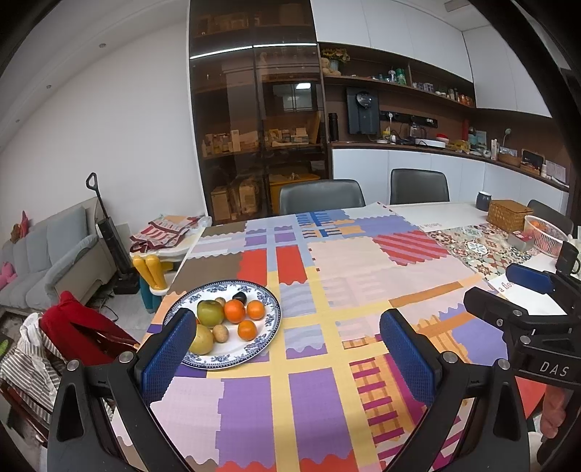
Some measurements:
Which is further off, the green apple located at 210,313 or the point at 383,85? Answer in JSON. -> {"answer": "point at 383,85"}
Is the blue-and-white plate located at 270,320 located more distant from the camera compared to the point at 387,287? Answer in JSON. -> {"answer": false}
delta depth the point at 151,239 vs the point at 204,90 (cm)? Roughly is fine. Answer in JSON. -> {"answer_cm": 21}
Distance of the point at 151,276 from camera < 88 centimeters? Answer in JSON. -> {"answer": false}
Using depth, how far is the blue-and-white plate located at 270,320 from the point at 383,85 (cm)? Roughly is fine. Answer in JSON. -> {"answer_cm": 185}
